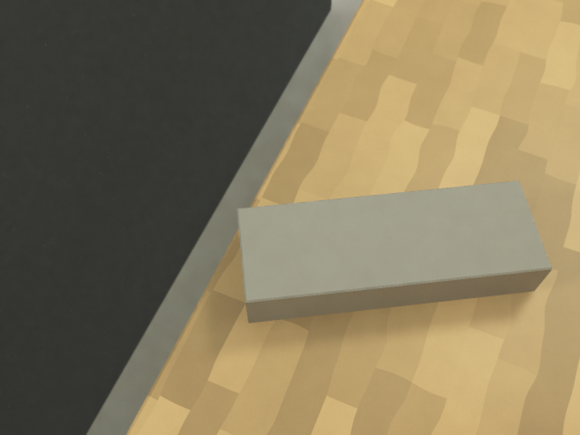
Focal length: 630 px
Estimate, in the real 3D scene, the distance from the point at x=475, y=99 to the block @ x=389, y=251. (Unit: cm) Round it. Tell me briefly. Straight-line distance, the point at x=475, y=99 to the block @ x=389, y=251: 16cm.
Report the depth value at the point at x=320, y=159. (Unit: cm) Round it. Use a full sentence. The image puts the point at x=320, y=159 at a depth of 42cm.
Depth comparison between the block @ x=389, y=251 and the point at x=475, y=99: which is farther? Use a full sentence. Comparing how far the block @ x=389, y=251 and the point at x=475, y=99 are from the camera, the farther is the point at x=475, y=99.
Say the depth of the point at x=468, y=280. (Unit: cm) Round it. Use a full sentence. The camera is separated from the point at x=468, y=280 by 34cm.
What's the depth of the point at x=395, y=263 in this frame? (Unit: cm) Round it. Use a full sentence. Measured from the camera, the point at x=395, y=263 is 34cm away.
